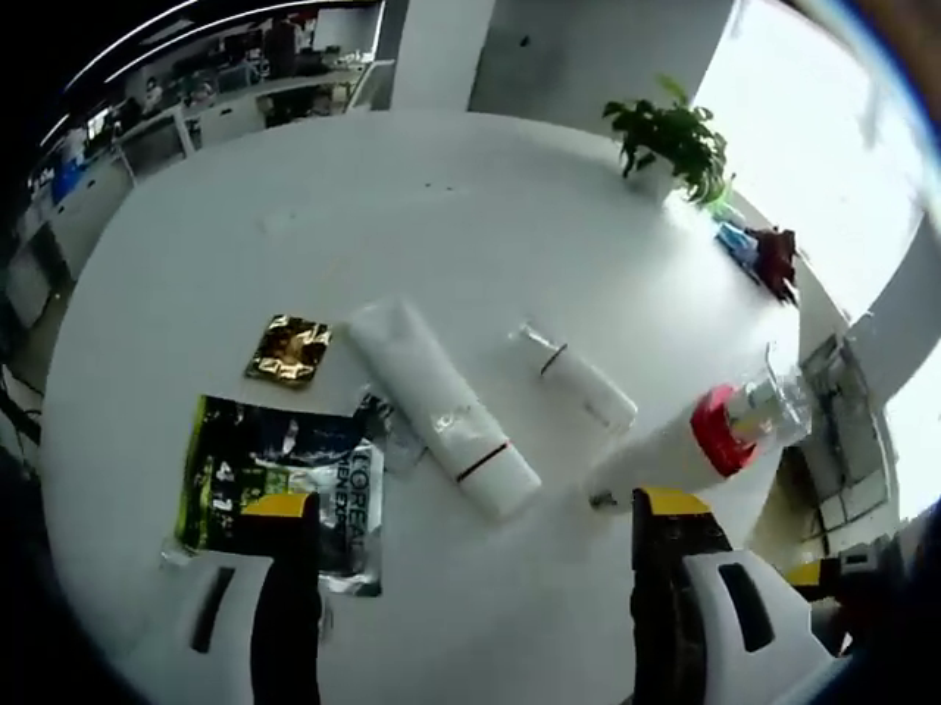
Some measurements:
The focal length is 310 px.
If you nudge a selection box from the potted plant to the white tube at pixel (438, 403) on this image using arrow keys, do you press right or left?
Left
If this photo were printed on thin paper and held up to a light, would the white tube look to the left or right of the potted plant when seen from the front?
Left
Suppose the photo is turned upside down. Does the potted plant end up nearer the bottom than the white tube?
Yes
